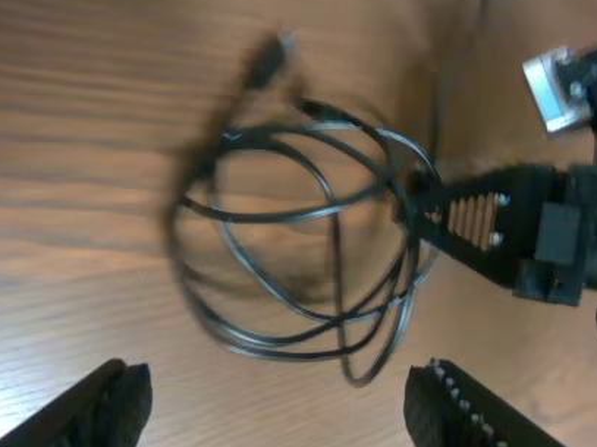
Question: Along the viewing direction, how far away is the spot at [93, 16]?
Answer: 21.0 centimetres

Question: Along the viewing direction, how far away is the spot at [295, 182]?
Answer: 28.2 centimetres

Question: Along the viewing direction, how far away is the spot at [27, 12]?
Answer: 19.4 centimetres

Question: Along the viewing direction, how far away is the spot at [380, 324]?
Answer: 33.1 centimetres

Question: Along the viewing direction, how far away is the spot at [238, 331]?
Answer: 26.4 centimetres

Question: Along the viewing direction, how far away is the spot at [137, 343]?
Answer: 23.0 centimetres

